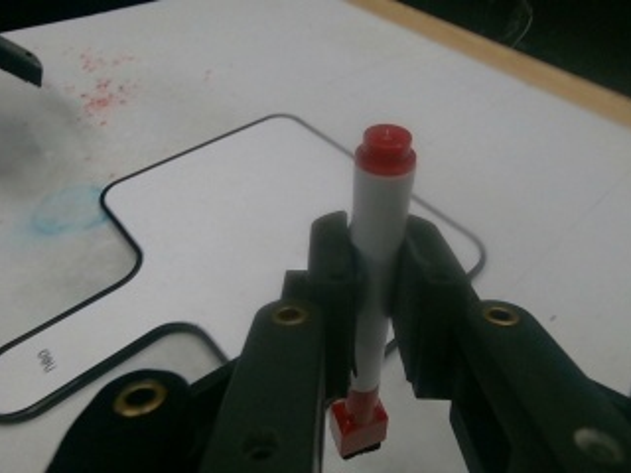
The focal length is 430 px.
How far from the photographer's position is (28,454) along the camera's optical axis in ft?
0.594

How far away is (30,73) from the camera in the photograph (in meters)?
0.301

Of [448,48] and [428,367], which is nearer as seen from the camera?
[428,367]

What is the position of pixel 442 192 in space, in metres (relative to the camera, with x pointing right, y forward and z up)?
(0.089, 0.295, 0.031)

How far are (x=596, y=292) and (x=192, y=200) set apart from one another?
0.252 metres

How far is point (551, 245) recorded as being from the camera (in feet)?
0.861

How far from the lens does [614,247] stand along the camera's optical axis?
0.861 ft

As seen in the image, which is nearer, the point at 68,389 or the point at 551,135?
the point at 68,389

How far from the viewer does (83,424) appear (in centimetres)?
5.4

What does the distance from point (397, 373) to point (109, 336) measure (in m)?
0.142

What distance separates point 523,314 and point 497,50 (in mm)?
517

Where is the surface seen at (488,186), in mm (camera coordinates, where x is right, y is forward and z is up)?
(123, 300, 36)

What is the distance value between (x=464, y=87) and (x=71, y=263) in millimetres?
351

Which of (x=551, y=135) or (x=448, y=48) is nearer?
(x=551, y=135)

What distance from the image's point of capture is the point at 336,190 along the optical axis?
0.950ft

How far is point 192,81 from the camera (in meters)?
0.391

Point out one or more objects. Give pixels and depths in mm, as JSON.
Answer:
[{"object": "marker", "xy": [381, 211], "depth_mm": 84}]

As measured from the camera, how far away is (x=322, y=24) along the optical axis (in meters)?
0.483
